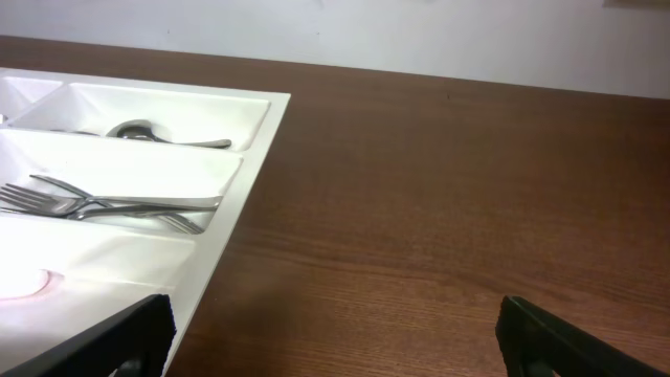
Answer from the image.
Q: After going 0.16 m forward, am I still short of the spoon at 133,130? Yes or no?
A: yes
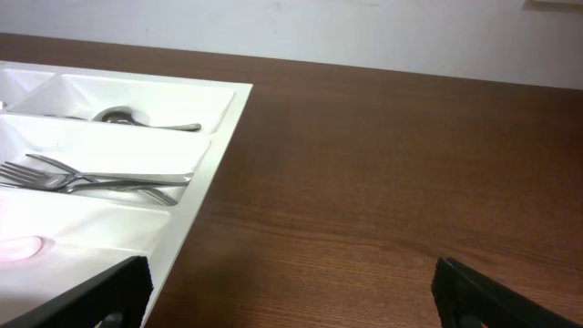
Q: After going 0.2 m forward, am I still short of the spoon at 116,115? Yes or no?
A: yes
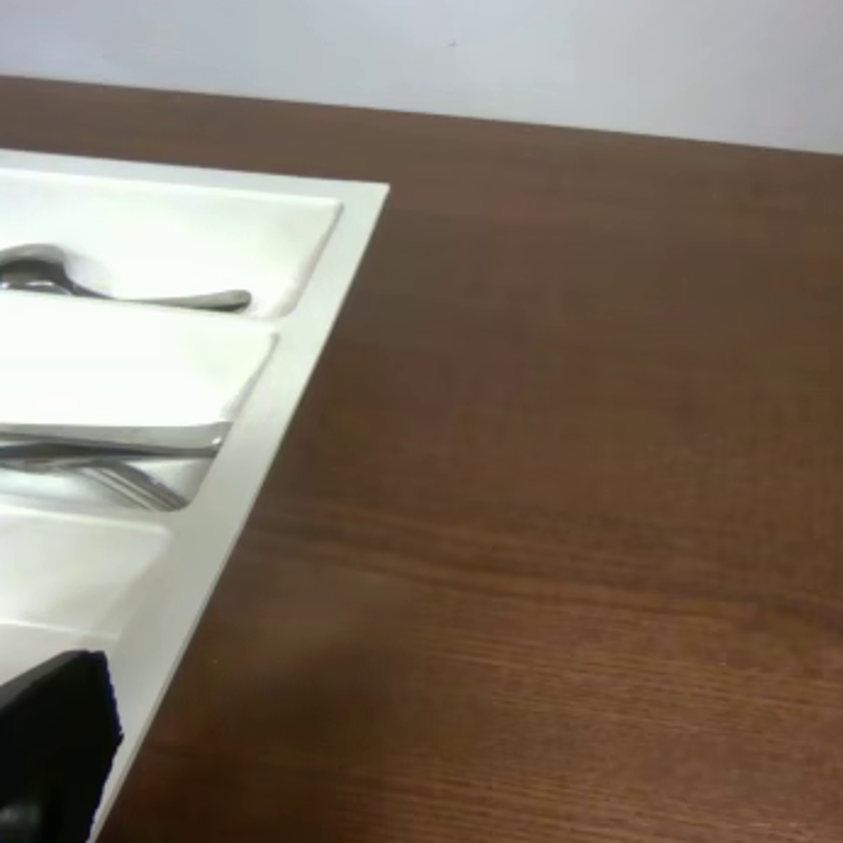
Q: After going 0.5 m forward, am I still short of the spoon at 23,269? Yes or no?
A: no
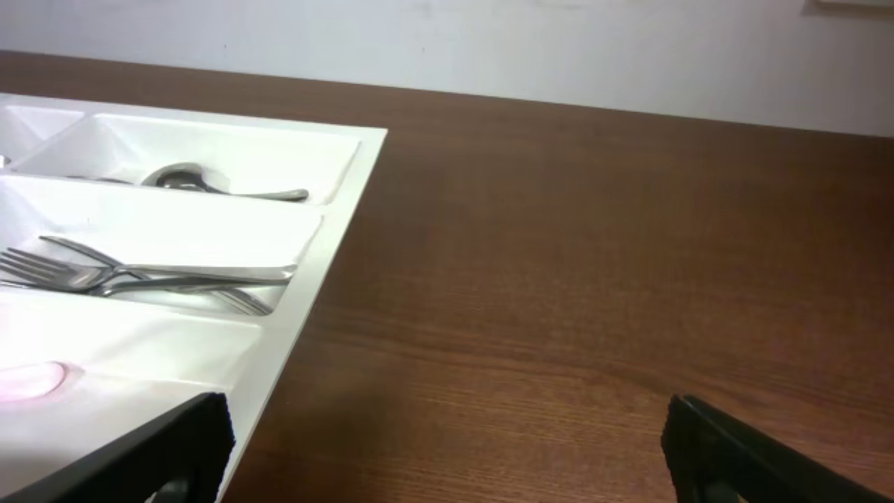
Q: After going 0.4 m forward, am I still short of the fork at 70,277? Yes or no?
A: no
